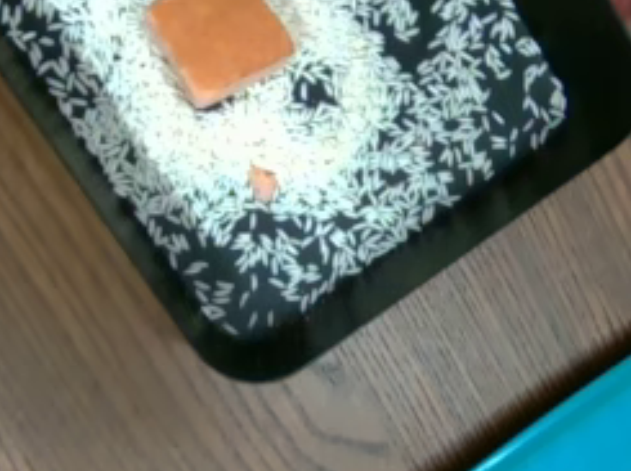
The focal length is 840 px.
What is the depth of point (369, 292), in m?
0.322
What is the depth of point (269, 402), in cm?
32.5
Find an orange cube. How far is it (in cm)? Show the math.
Position in the image: (212, 21)
Edge pixels: (167, 61), (267, 7)
Size in the image = √((267 - 167)² + (61 - 7)²) = 114 px
Actual size ≈ 3.9 cm
Distance = focal length × actual size / size in the image = 840 × 3.9 / 114 = 28.7 cm
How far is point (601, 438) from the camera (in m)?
0.351
